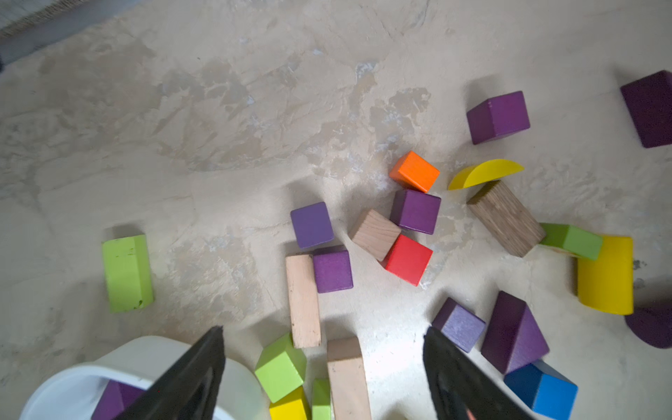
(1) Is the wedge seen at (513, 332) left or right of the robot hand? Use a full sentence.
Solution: To reach the wedge seen at (513, 332), the hand has to go right.
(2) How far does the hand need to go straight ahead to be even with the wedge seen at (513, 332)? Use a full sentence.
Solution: The axial distance from the jaws to the wedge seen at (513, 332) is 6.1 cm.
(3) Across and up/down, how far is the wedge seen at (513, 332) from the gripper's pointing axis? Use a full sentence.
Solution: The alignment correction needed for the wedge seen at (513, 332) in the gripper's own frame is 15.1 cm right and 8.2 cm down.
